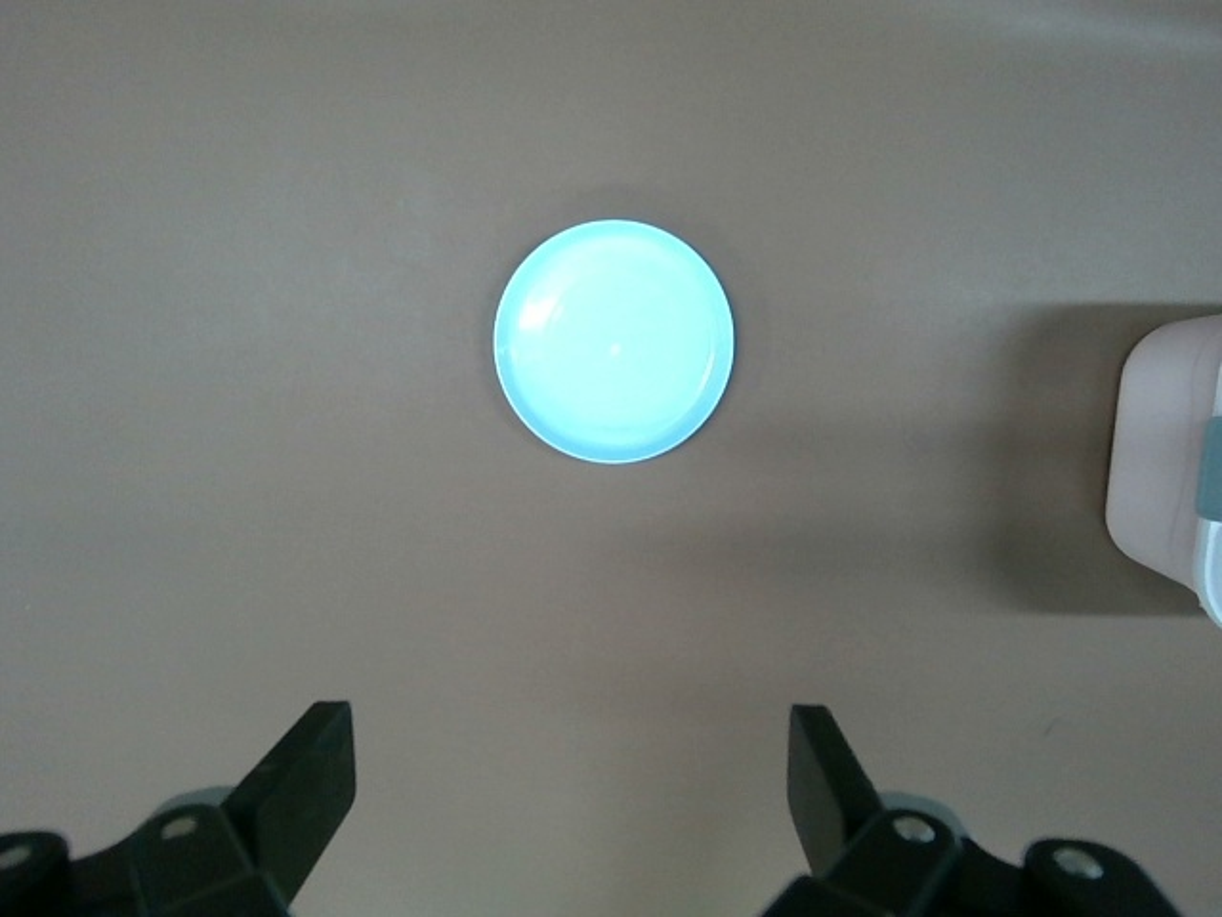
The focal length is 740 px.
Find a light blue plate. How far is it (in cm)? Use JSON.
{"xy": [613, 335], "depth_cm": 58.2}
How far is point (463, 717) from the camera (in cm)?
63.5
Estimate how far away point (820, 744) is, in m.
0.132
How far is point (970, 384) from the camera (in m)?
0.593
